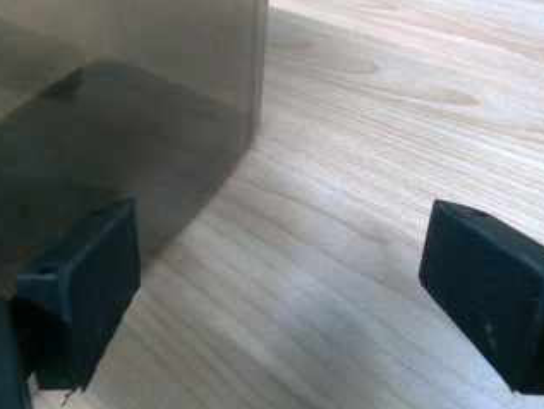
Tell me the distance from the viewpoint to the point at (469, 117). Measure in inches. 7.1 inches.
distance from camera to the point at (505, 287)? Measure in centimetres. 7.4 centimetres.
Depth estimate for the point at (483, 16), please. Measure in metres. 0.229 metres.
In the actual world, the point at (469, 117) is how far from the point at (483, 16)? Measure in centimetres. 9.2 centimetres.
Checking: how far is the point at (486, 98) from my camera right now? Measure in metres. 0.187 metres.
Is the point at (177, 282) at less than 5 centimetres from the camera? No.
